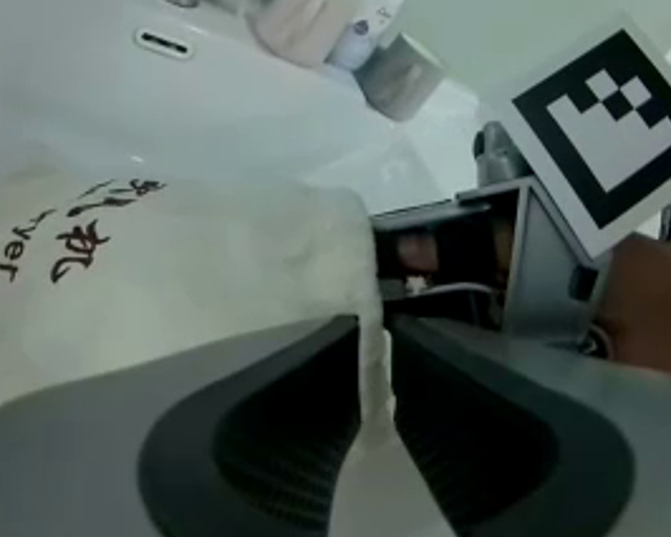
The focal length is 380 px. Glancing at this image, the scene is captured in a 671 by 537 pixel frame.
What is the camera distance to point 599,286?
10.5 cm

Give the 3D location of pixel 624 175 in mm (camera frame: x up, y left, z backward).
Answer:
(22, -85, -92)

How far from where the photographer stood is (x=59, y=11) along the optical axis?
0.755 feet

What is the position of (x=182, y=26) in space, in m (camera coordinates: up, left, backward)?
(0.203, 0.143, -0.280)

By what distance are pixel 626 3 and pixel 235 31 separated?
3.266 ft

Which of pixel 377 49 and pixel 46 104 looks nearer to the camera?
pixel 46 104

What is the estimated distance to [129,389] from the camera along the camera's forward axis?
74mm

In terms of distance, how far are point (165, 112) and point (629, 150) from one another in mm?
370

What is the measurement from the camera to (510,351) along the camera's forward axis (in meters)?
0.089

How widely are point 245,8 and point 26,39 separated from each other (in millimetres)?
225

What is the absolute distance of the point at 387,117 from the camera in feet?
1.449

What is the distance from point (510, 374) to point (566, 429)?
1.9 centimetres

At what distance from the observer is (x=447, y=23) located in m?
0.581

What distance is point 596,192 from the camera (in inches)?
3.79

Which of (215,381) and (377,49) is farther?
(377,49)

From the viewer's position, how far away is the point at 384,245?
0.453 ft

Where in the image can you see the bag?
(61,273)
